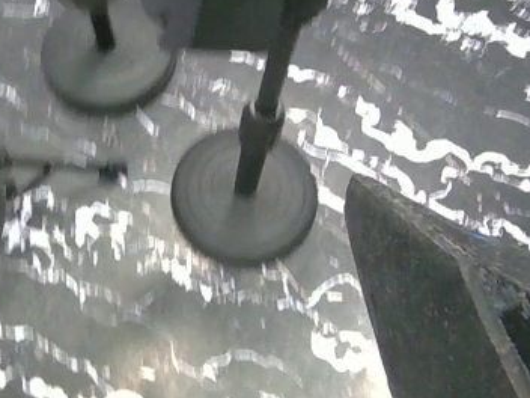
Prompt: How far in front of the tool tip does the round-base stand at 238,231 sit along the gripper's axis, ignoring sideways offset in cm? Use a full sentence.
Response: The approach depth from the fingertips to the round-base stand at 238,231 is about 13.5 cm.

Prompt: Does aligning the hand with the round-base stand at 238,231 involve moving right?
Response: yes

